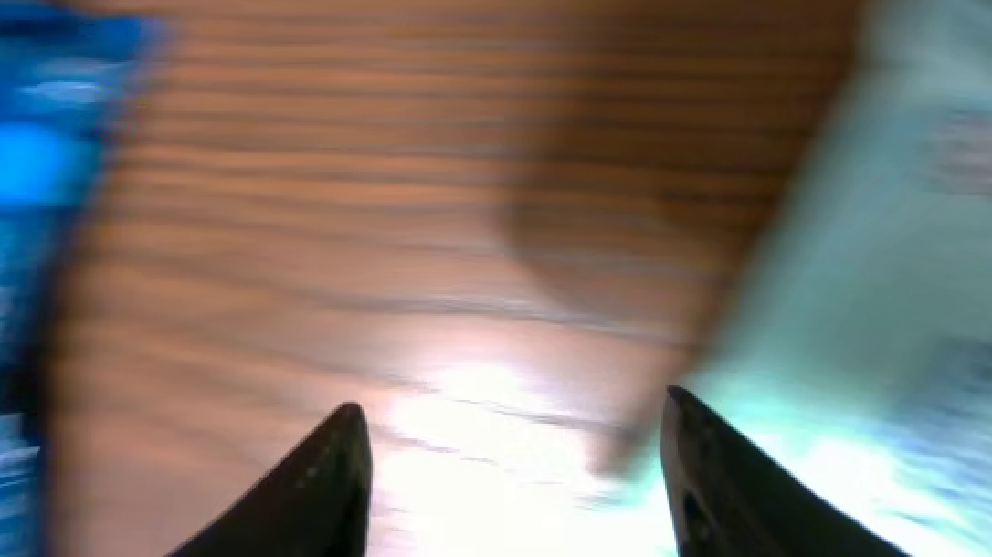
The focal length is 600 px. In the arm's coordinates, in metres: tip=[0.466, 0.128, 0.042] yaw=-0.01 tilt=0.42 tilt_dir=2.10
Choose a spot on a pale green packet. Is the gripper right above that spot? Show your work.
Pale green packet: at (899, 371)
Going straight down, the gripper lands at: (544, 362)
Offset right in the picture ≈ 0.077 m
Offset up in the picture ≈ 0.003 m
Picture right, in the arm's axes = (cos(yaw), sin(yaw)) = (cos(-0.01), sin(-0.01)) = (1.000, -0.010)
Picture up, in the arm's axes = (-sin(yaw), cos(yaw)) = (0.010, 1.000)
Move = offset right × picture right + offset up × picture up = 0.077 × (1.000, -0.010) + 0.003 × (0.010, 1.000) = (0.077, 0.002) m
New position = tip + move = (0.466, 0.128) + (0.077, 0.002) = (0.543, 0.130) m
Length of the move = √(0.077² + 0.002²) = 0.077 m
Lined up (within 0.02 m)? 0.077 ≥ 0.02, so no
